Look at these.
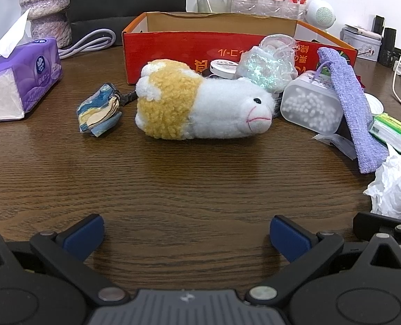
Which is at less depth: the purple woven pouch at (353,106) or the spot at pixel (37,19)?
The purple woven pouch at (353,106)
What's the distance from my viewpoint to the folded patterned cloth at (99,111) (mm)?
225 millimeters
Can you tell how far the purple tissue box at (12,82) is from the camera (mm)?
219 millimeters
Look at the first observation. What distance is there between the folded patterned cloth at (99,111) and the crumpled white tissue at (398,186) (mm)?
259 millimeters
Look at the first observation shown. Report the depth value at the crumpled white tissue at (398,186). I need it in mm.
148 millimeters
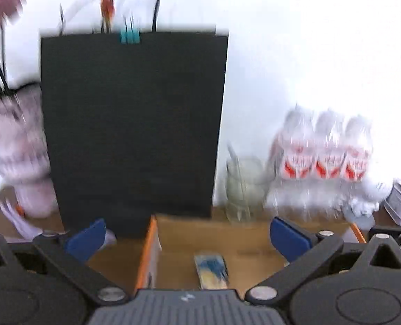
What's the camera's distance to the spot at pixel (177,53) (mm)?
286 millimeters
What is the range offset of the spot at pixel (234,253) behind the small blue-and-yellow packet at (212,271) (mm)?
57 millimeters
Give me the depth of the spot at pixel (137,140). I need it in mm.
336 millimeters
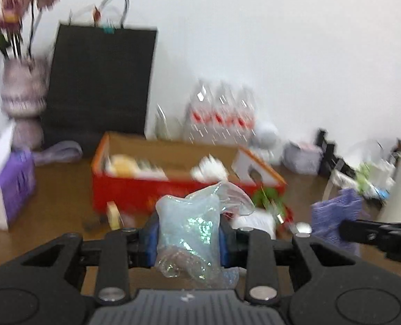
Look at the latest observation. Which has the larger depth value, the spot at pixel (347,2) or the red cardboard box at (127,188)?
The spot at pixel (347,2)
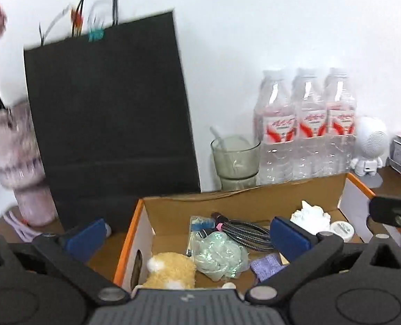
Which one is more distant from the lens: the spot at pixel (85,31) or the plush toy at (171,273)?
The spot at pixel (85,31)
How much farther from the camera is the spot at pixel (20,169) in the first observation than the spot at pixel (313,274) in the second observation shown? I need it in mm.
118 millimeters
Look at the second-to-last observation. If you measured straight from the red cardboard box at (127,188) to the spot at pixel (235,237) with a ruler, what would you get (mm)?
298 millimeters
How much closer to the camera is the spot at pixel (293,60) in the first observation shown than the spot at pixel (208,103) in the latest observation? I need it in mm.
192 millimeters
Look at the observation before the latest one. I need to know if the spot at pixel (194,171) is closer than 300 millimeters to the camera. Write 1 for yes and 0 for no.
0
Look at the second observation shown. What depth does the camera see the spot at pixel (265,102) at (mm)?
417 millimeters
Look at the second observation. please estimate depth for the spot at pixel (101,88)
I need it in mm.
305 millimeters
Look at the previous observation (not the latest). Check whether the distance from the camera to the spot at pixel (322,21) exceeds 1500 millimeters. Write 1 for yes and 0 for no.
0
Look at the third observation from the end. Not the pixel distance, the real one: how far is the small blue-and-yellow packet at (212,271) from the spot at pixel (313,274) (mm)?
297 millimeters
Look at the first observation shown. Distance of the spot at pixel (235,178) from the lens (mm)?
194 millimeters
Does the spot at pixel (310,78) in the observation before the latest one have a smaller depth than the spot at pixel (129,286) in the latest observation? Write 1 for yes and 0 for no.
0
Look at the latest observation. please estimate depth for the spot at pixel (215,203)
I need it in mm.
374 millimeters
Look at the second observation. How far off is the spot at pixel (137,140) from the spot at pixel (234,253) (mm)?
233 millimeters
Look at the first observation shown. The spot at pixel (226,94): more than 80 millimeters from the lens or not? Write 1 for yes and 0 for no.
1
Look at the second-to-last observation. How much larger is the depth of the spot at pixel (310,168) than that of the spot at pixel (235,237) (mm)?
663 millimeters
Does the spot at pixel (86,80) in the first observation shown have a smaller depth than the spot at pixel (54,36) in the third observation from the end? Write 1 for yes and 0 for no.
0
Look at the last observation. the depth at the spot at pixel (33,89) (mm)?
326 millimeters
